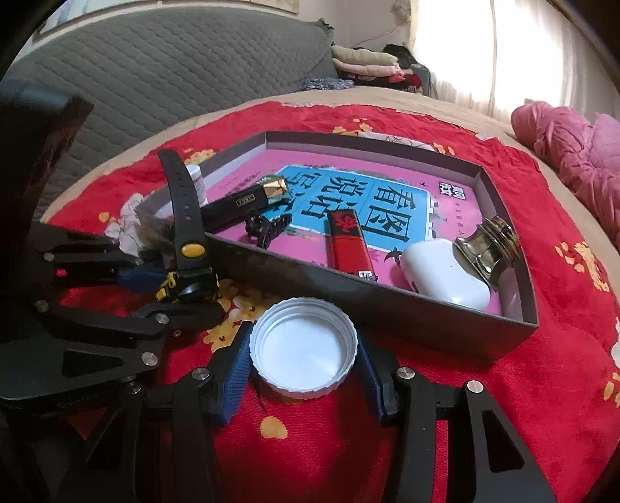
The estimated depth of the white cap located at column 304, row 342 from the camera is 11.4 cm.
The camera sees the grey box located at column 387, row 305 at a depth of 10.4 cm.
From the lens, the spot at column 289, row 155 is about 29.4 cm away.
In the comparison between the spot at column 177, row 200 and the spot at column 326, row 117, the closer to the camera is the spot at column 177, row 200.
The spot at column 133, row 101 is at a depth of 45.7 cm.
